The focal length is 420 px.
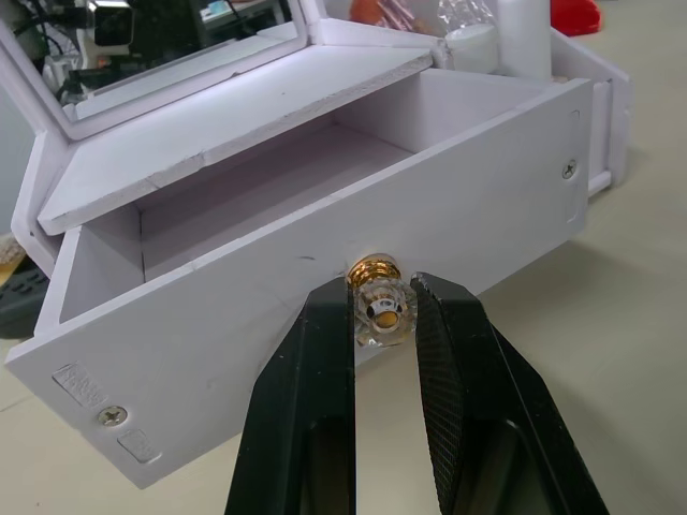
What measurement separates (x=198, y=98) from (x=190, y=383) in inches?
7.89

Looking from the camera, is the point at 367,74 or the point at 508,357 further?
the point at 367,74

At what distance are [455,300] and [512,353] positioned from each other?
0.014 metres

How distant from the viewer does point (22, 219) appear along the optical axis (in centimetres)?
13.0

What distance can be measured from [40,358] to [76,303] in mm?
22

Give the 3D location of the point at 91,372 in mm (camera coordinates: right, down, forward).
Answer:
(-52, 24, 85)

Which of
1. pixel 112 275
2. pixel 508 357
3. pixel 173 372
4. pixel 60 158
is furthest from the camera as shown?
pixel 60 158

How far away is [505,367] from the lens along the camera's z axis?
0.212 ft

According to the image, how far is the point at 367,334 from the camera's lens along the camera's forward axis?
95mm

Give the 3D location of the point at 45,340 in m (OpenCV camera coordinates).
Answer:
(-0.057, 0.017, 0.080)

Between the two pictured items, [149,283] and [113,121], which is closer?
[149,283]

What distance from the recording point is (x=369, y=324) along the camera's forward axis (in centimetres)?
9.3

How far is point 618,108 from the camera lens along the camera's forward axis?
234 mm

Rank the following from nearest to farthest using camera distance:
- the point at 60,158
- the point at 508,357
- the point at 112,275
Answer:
the point at 508,357 → the point at 112,275 → the point at 60,158

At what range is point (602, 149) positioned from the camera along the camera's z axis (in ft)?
0.813

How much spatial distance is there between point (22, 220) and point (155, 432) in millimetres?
84

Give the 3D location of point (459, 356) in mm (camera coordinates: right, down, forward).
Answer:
(18, 16, 65)

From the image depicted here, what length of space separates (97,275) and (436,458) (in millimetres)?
106

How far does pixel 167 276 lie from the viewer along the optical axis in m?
0.086

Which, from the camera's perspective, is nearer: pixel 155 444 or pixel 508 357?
pixel 508 357

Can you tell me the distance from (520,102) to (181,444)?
0.430 feet

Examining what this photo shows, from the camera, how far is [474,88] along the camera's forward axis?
0.143 m

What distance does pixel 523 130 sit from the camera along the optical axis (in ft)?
0.338
